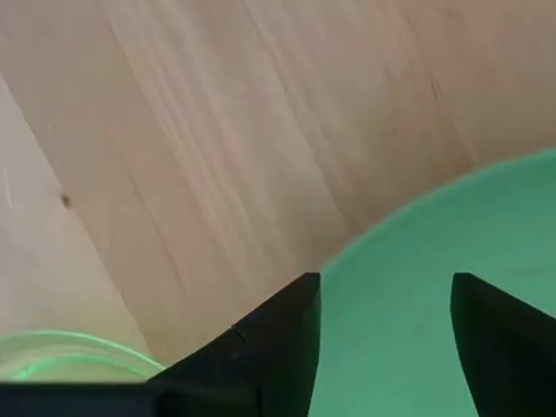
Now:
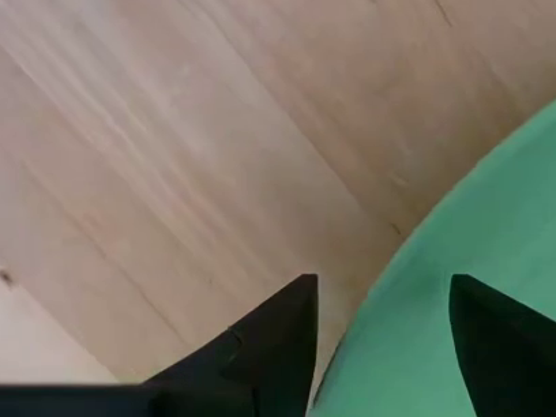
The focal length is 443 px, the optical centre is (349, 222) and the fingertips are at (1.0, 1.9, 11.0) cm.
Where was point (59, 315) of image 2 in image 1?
[95, 238]
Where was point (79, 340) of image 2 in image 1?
[104, 260]
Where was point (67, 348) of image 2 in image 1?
[93, 263]
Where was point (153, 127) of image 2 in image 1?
[209, 124]
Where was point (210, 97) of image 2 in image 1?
[255, 113]
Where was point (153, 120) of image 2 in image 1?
[210, 119]
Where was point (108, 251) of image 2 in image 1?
[146, 201]
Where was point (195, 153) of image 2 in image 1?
[233, 151]
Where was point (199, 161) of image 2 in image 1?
[234, 158]
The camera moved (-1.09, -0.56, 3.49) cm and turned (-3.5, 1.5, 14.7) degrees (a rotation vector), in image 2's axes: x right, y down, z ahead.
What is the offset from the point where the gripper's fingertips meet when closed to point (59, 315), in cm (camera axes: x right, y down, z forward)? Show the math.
Same point in image 1: (95, 238)
Lens distortion: small
Without the rotation = (95, 238) rotated by (3.5, -1.5, -14.7) degrees = (90, 277)
Shift in y = 277 - 315 = -38 px
Pixels from centre = 277 - 222 = 55 px
Depth = (focal length * move down - pixels from centre * move ahead) / shift = (443 * (-0.56) - 55 * 3.49) / (-38) = (-248.08 - 191.95) / (-38) = -440.03 / (-38) = 11.6 cm
Right of the camera = (x - centre x) * depth / focal length = (59 - 349) * 11.6 / 443 = -7.6 cm
Down from the camera = (y - centre y) * depth / focal length = (315 - 222) * 11.6 / 443 = 2.4 cm
From the fingertips = (right, down, depth) - fingertips = (-7.6, 2.4, 11.6) - (1.0, 1.9, 11.0) = (-8.6, 0.5, 0.6) cm
Would closing now pinch that exact spot? no
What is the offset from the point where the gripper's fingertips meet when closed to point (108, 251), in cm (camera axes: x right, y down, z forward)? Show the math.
Same point in image 1: (146, 201)
Lens distortion: small
Without the rotation = (146, 201) rotated by (3.5, -1.5, -14.7) degrees = (130, 228)
Shift in y = 228 - 251 = -23 px
Pixels from centre = 228 - 222 = 6 px
Depth = (focal length * move down - pixels from centre * move ahead) / shift = (443 * (-0.56) - 6 * 3.49) / (-23) = (-248.08 - 20.94) / (-23) = -269.02 / (-23) = 11.7 cm
Right of the camera = (x - centre x) * depth / focal length = (108 - 349) * 11.7 / 443 = -6.4 cm
Down from the camera = (y - centre y) * depth / focal length = (251 - 222) * 11.7 / 443 = 0.8 cm
From the fingertips = (right, down, depth) - fingertips = (-6.4, 0.8, 11.7) - (1.0, 1.9, 11.0) = (-7.4, -1.1, 0.7) cm
Would closing now pinch that exact spot? no
